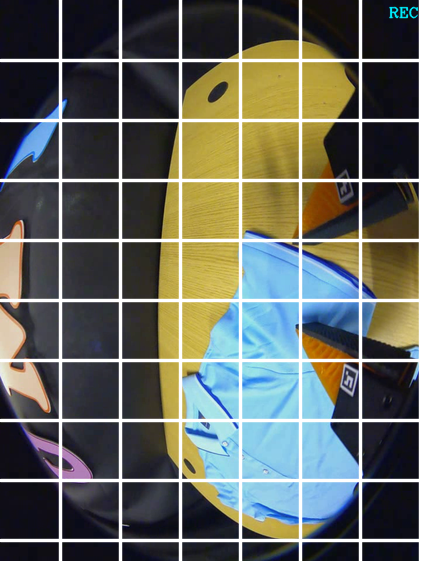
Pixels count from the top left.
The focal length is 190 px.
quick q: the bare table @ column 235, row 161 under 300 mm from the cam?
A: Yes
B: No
A
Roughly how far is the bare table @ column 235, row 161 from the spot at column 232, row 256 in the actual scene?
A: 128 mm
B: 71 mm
A
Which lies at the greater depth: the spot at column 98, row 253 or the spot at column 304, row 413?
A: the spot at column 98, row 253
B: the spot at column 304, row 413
A
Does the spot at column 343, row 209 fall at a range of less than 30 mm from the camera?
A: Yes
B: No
B
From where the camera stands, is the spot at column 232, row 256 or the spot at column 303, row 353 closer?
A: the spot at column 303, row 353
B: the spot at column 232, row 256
A
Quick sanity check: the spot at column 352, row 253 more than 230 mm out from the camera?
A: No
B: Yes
A
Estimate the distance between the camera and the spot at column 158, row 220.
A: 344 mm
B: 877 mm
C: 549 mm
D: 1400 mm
A
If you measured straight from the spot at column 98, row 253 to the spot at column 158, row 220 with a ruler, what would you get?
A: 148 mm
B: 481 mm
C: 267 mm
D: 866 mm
A
